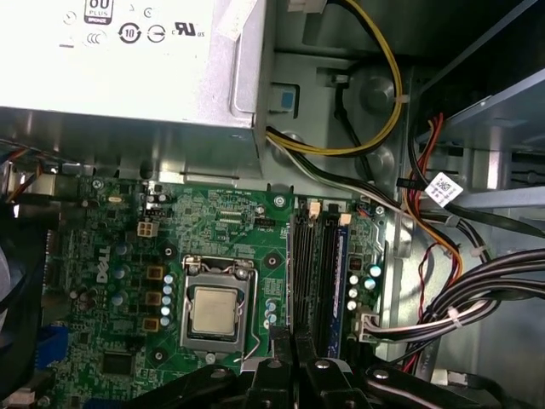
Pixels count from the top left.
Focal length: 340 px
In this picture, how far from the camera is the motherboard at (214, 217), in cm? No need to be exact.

24 centimeters

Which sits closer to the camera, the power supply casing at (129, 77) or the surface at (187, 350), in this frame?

the power supply casing at (129, 77)

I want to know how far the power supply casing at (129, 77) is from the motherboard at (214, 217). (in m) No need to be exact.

0.15 meters

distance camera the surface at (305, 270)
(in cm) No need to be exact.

24 centimeters

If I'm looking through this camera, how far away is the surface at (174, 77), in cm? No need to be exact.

10 centimeters

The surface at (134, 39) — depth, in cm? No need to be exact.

10 centimeters

